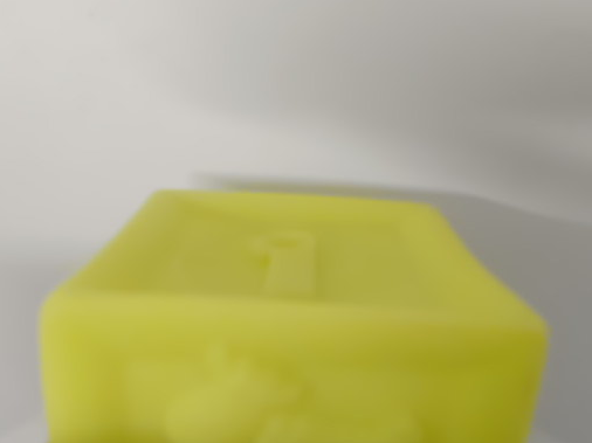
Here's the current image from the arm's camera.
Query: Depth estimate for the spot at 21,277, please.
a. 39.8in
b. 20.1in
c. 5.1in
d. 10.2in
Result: c
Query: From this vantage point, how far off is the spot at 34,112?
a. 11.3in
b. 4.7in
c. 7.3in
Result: b
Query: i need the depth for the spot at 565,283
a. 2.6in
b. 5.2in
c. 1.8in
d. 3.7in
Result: b
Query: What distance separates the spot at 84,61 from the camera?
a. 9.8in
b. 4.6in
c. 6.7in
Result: b
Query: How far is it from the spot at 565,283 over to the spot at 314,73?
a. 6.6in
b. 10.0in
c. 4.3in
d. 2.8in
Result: d
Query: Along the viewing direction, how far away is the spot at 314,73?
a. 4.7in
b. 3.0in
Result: a
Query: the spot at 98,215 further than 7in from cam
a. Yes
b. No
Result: b
